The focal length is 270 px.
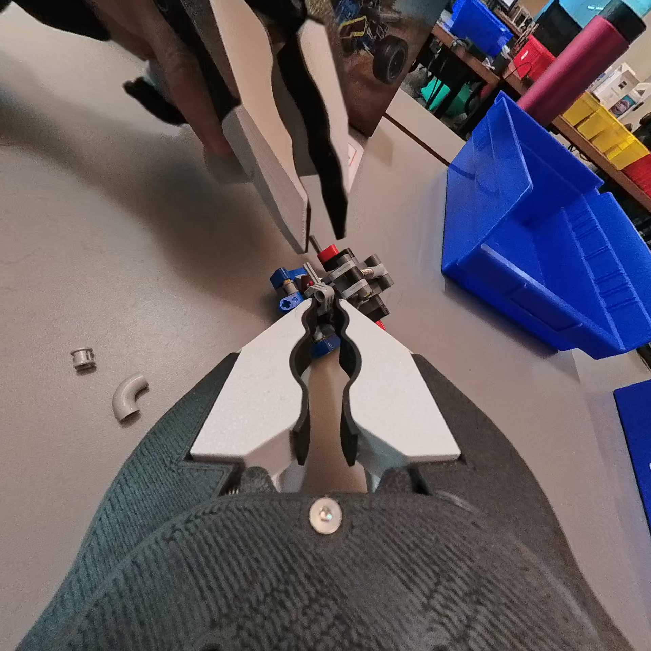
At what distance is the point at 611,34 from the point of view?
336mm

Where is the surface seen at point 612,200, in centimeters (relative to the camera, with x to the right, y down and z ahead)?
(39.4, -17.2, 37.5)

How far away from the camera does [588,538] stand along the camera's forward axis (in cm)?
21.2

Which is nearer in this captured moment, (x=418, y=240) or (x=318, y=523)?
(x=318, y=523)

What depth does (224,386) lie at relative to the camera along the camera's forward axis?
8.1 cm

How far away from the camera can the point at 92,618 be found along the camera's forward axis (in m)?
0.039

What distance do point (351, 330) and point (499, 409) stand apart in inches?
7.91

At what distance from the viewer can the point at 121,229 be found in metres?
0.159

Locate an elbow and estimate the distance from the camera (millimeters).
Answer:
(128,396), 119 millimeters

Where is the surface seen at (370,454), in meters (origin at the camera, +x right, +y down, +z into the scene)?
(0.012, 0.033, 0.070)

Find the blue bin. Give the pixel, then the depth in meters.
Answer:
[549,268], 0.402 meters

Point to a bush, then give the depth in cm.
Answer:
(82,357), 11.9 cm

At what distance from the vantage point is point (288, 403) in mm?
76

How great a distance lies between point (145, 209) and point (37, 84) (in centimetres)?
11.1

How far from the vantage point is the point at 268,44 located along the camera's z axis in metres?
0.116

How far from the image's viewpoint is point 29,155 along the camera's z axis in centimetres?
15.4

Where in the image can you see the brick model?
[338, 292]

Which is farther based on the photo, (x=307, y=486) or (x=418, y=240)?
(x=418, y=240)

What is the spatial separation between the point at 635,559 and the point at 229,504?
0.435 m

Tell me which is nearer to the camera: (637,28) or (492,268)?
(492,268)

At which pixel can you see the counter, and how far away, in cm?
(141, 246), 15.9 cm

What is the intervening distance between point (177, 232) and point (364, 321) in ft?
0.454
